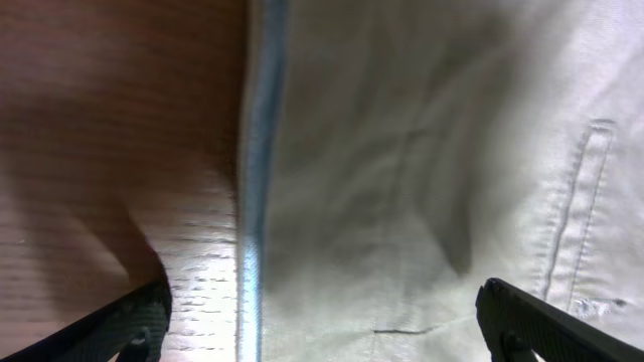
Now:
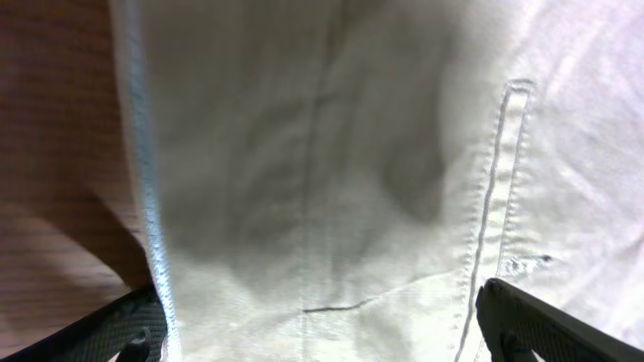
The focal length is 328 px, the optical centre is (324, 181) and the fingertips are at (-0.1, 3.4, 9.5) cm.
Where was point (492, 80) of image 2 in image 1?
[574, 120]
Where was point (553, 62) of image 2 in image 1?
[639, 104]
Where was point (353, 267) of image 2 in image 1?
[424, 294]
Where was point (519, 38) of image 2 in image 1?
[607, 81]
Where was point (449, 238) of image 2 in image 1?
[517, 272]
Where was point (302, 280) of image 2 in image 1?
[376, 302]
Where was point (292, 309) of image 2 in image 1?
[363, 328]
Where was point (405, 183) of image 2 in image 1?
[475, 216]
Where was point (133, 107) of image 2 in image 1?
[250, 133]
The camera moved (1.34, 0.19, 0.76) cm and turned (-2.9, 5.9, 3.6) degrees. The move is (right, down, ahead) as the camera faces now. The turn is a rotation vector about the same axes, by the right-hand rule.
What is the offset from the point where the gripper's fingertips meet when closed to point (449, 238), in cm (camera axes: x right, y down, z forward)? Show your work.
Same point in image 1: (517, 272)
Lens distortion: small
Corrected for the turn = (517, 272) rotated by (2.9, -5.9, -3.6) degrees = (477, 240)
Disparity in x = 477 - 449 = 28 px
Pixels from centre = 477 - 324 = 153 px
Depth = (focal length × move right - pixels from centre × move ahead) / disparity = (328 × 1.34 - 153 × 0.76) / 28 = (439.52 - 116.28) / 28 = 323.24 / 28 = 11.5 cm
Right of the camera = (x - centre x) × depth / focal length = (449 - 324) × 11.5 / 328 = 4.4 cm
Down from the camera = (y - centre y) × depth / focal length = (238 - 181) × 11.5 / 328 = 2.0 cm
From the fingertips = (right, down, depth) - fingertips = (4.4, 2.0, 11.5) - (-0.1, 3.4, 9.5) = (4.5, -1.4, 2.0) cm
Would closing now pinch that exact spot? no
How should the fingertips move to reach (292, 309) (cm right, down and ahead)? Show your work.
Same point in image 1: (363, 328)
Lens distortion: small
Corrected for the turn = (363, 328) rotated by (2.9, -5.9, -3.6) degrees = (337, 306)
Disparity in x = 337 - 292 = 45 px
Pixels from centre = 337 - 324 = 13 px
Depth = (focal length × move right - pixels from centre × move ahead) / disparity = (328 × 1.34 - 13 × 0.76) / 45 = (439.52 - 9.88) / 45 = 429.64 / 45 = 9.5 cm
Right of the camera = (x - centre x) × depth / focal length = (292 - 324) × 9.5 / 328 = -0.9 cm
Down from the camera = (y - centre y) × depth / focal length = (309 - 181) × 9.5 / 328 = 3.7 cm
From the fingertips = (right, down, depth) - fingertips = (-0.9, 3.7, 9.5) - (-0.1, 3.4, 9.5) = (-0.8, 0.3, 0.0) cm
Would closing now pinch that exact spot? yes
